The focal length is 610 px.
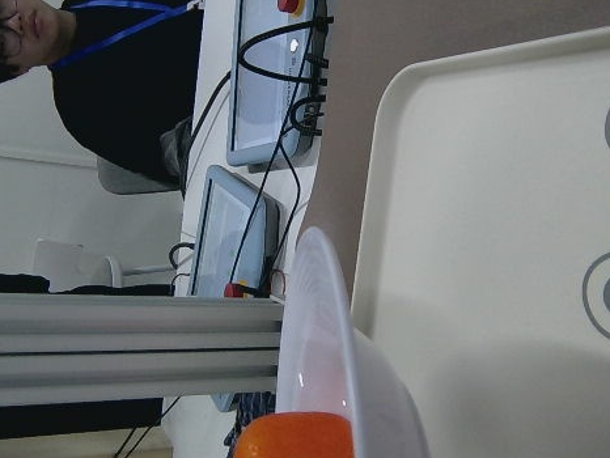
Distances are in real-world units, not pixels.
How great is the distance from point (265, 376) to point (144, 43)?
3.374 feet

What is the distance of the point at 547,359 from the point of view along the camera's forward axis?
10.43 inches

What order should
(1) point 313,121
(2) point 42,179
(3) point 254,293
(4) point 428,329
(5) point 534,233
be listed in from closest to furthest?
(5) point 534,233 < (4) point 428,329 < (1) point 313,121 < (3) point 254,293 < (2) point 42,179

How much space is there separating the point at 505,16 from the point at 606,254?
0.133 meters

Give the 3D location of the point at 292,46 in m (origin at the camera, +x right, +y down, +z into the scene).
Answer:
(-0.014, -0.209, 0.687)

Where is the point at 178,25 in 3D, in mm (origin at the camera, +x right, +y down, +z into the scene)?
(-271, -437, 1290)

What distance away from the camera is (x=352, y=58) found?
42.9cm

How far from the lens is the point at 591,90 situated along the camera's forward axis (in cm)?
25.4

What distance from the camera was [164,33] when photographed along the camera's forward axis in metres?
1.285

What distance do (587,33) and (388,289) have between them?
185 mm

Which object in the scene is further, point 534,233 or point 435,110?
point 435,110

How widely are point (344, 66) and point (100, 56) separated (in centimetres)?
98.8

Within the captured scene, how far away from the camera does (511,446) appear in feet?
0.916

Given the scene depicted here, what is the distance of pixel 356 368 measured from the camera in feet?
0.495

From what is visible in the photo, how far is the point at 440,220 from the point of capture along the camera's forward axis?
0.334 m

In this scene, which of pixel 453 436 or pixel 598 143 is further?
pixel 453 436

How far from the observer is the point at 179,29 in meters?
1.292

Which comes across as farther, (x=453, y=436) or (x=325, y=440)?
(x=453, y=436)

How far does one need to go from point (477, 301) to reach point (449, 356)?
0.116ft

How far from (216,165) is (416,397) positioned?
0.616 m

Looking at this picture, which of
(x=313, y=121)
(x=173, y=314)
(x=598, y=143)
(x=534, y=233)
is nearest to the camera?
(x=598, y=143)

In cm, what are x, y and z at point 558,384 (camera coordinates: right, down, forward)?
(10.8, 6.6, 25.9)

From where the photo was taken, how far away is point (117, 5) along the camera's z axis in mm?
1276
